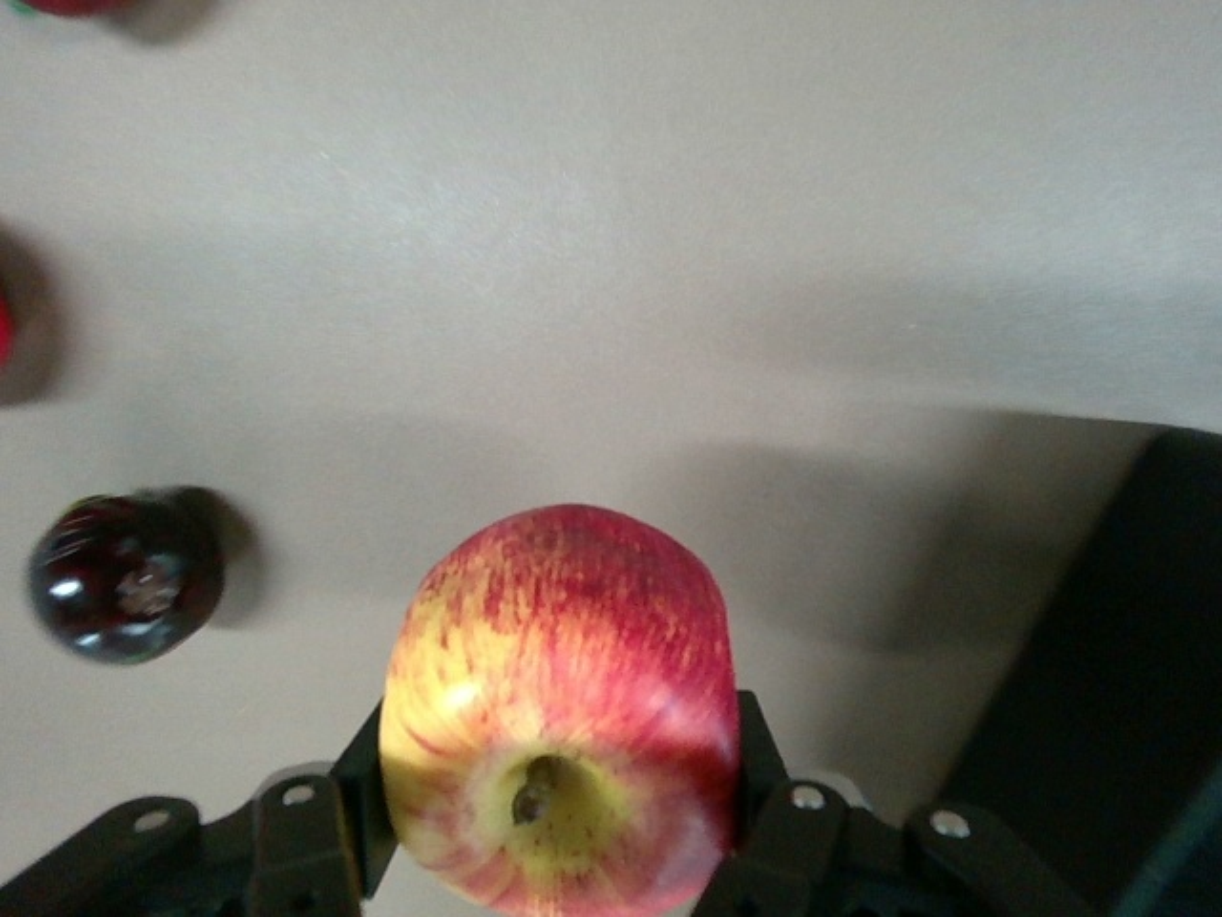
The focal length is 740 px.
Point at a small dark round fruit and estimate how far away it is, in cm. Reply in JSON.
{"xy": [117, 574], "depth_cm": 25.1}
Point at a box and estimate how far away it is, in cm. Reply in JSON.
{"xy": [1127, 705], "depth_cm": 21.0}
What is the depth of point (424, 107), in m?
0.245
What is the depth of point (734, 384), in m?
0.258
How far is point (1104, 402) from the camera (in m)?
0.246
